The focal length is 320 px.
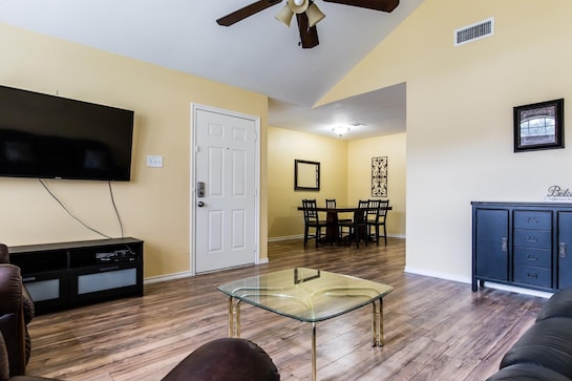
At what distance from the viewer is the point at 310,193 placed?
7.86m

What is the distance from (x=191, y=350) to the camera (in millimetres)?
1985

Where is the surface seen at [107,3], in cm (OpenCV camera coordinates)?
(-161, -169, 290)

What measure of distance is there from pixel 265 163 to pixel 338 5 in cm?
224

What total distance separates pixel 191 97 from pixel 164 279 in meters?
2.27

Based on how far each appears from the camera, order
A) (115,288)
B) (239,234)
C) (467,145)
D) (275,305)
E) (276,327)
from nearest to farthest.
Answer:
1. (275,305)
2. (276,327)
3. (115,288)
4. (467,145)
5. (239,234)

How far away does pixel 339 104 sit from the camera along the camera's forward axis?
520 centimetres

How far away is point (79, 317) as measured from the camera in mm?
2569

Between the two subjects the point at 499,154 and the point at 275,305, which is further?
the point at 499,154

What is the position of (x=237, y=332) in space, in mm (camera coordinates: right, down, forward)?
(-332, 974, 2147)

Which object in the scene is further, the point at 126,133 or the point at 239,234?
the point at 239,234

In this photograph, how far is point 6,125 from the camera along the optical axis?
8.73ft

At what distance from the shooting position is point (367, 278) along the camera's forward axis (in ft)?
12.1

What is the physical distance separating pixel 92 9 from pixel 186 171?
183 centimetres

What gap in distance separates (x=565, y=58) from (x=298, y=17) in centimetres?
255

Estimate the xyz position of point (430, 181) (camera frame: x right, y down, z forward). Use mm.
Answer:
(1793, -114, 3921)

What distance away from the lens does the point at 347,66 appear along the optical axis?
462 centimetres

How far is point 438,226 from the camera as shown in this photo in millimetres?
3845

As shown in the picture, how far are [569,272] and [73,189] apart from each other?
460 centimetres

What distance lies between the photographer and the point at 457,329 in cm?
231

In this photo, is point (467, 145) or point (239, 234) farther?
point (239, 234)

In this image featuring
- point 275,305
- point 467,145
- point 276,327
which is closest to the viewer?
point 275,305

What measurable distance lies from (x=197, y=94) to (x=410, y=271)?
355cm
